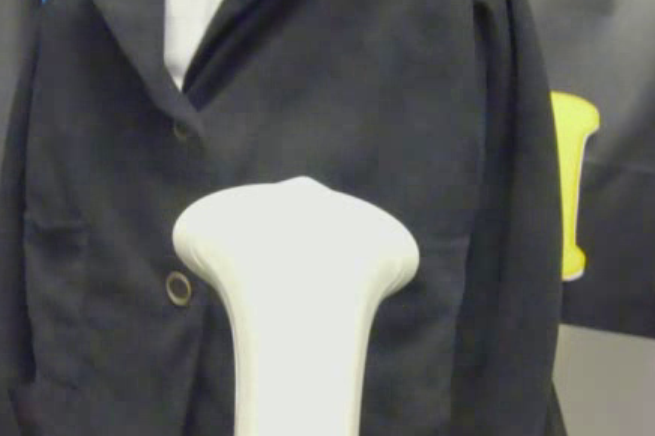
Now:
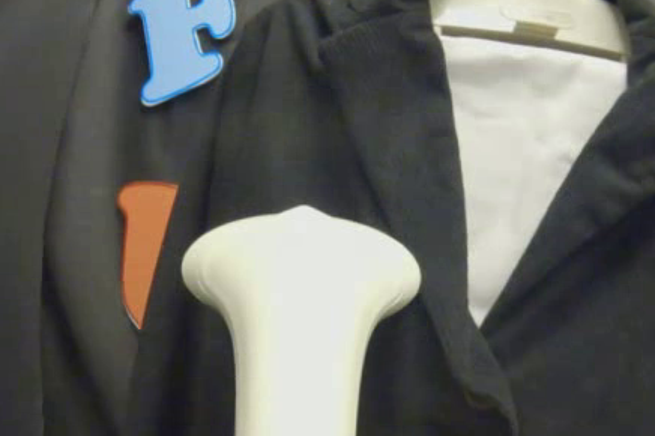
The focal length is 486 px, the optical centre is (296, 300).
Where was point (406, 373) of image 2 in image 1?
[135, 132]
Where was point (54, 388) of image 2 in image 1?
out of view
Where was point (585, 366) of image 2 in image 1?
[252, 101]
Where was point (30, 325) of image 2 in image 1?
out of view
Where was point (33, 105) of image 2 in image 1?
out of view
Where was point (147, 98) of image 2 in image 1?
hidden
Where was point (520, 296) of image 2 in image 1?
[202, 68]
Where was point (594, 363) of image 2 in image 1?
[259, 98]
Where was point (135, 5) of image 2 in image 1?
out of view
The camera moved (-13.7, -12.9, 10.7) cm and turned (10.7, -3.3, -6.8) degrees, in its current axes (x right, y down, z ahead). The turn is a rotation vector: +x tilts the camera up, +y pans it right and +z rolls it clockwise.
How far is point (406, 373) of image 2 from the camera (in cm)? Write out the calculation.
In image 1: (135, 132)
Lens distortion: too large to triangulate
Depth by eye ~ 23.4 cm
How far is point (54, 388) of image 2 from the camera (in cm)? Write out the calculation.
In image 1: out of view, so can't triangulate
Depth by eye ~ 80.7 cm
